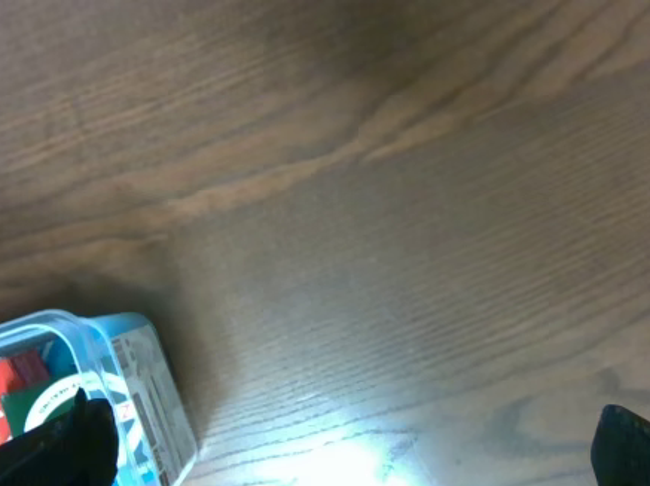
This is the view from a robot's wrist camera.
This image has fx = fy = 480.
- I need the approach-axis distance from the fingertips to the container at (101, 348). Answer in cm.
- 13.8 centimetres
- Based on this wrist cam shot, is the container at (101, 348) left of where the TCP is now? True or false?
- true
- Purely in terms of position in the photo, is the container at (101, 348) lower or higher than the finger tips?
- higher
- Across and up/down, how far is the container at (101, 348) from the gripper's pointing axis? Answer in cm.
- left 13.3 centimetres and down 7.3 centimetres
